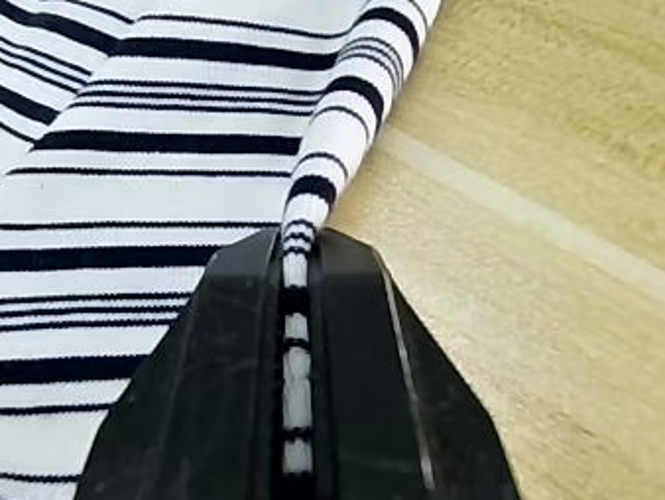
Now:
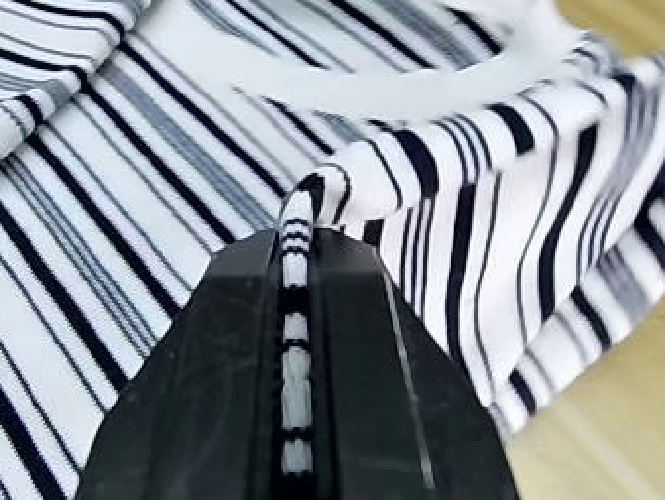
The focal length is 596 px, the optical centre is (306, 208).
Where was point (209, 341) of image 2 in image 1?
on the gripper
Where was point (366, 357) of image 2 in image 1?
on the gripper
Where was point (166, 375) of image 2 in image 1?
on the gripper
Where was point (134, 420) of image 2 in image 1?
on the gripper
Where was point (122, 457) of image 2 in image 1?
on the gripper
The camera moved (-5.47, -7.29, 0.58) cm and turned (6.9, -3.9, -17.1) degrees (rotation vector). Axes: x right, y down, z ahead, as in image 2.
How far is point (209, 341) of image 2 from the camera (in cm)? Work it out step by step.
In image 1: it moves with the camera, so can't triangulate
Estimated depth ≈ 6.6 cm
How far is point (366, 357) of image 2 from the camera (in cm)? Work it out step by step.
In image 1: it moves with the camera, so can't triangulate
Estimated depth ≈ 6.4 cm
